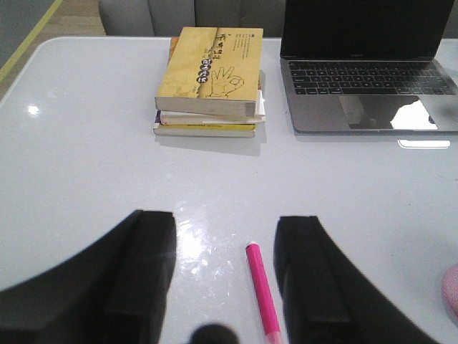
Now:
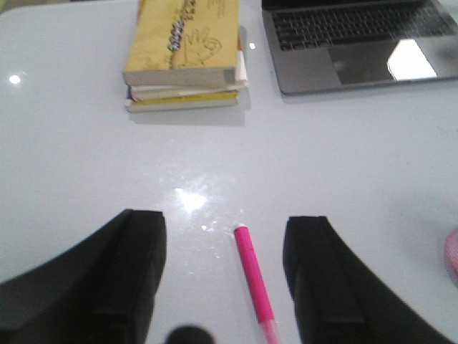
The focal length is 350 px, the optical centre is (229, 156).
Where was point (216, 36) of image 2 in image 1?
[241, 75]
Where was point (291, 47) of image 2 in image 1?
[305, 92]
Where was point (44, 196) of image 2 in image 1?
[69, 202]
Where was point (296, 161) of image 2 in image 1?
[306, 192]
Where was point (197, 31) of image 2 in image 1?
[223, 68]
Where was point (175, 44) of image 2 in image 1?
[203, 78]
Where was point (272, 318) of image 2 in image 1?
[278, 330]
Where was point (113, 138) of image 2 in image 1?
[138, 156]
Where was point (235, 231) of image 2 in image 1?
[246, 248]
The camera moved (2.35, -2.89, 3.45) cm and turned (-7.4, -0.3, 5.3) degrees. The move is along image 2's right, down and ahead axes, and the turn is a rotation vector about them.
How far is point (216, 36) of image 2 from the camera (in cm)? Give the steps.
Same point in image 1: (241, 75)
Lens distortion: small
Without the rotation = (241, 75) rotated by (7.4, 0.3, -5.3) degrees = (233, 25)
Disparity in x = 233 - 216 = 17 px
Pixels from centre = 233 - 229 = 4 px
Depth = (focal length * move right - pixels from centre * move ahead) / disparity = (350 * 2.35 - 4 * 3.45) / 17 = (822.5 - 13.8) / 17 = 808.7 / 17 = 47.6 cm
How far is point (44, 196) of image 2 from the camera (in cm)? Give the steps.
Same point in image 1: (69, 202)
Lens distortion: small
Without the rotation = (69, 202) rotated by (7.4, 0.3, -5.3) degrees = (76, 171)
Disparity in x = 76 - 44 = 32 px
Pixels from centre = 76 - 229 = -153 px
Depth = (focal length * move right - pixels from centre * move ahead) / disparity = (350 * 2.35 - (-153) * 3.45) / 32 = (822.5 - (-527.85)) / 32 = 1350.35 / 32 = 42.2 cm
